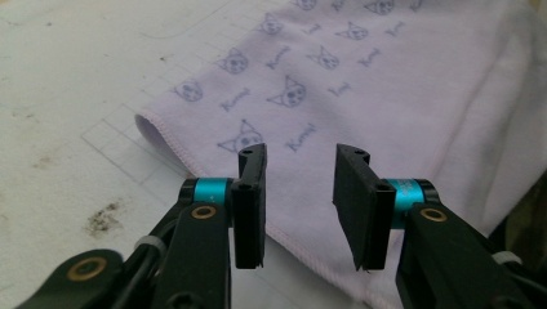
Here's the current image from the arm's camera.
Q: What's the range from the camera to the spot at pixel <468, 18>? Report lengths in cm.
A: 27.8 cm
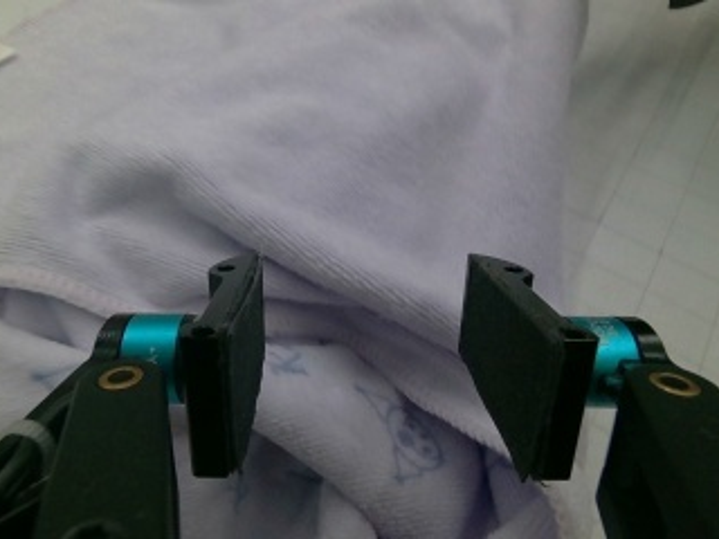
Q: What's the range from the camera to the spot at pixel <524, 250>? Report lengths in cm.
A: 18.1 cm
